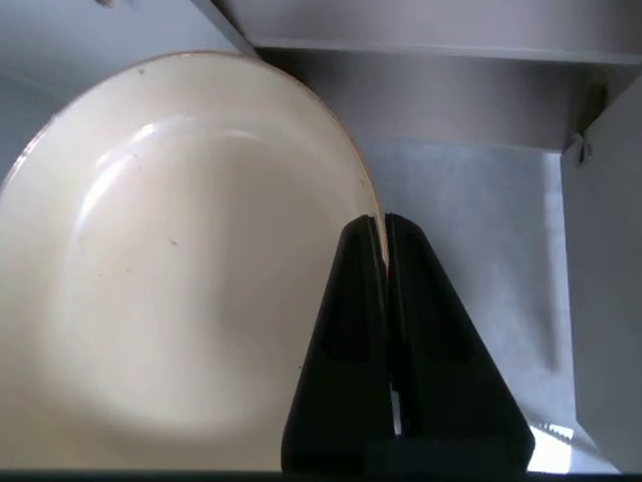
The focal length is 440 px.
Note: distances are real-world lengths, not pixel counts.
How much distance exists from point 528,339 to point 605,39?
50.1 centimetres

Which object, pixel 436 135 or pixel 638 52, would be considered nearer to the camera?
pixel 638 52

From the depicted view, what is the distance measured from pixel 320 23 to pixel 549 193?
18.17 inches

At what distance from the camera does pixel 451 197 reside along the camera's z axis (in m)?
0.75

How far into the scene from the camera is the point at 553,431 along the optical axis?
704mm

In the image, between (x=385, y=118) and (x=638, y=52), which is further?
(x=385, y=118)

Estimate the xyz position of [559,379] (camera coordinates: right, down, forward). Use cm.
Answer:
(39.6, 23.0, 70.0)

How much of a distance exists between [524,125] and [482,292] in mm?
283

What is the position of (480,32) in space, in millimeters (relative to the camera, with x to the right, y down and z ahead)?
(150, -195, 400)

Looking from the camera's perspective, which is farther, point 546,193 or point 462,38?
point 546,193

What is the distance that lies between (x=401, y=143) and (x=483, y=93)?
0.15 metres

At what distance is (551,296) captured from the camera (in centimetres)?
69.9

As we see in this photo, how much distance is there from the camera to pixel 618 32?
359 mm

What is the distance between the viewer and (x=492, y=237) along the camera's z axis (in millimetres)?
724

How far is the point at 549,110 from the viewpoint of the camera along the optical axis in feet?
1.99

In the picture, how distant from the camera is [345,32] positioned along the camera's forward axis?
1.460 ft

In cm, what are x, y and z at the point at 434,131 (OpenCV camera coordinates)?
(17.6, -16.9, 66.8)

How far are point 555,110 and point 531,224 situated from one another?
18.8 cm

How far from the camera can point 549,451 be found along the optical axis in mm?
699

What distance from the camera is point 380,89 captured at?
0.69 metres

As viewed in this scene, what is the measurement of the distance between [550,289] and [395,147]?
0.35m
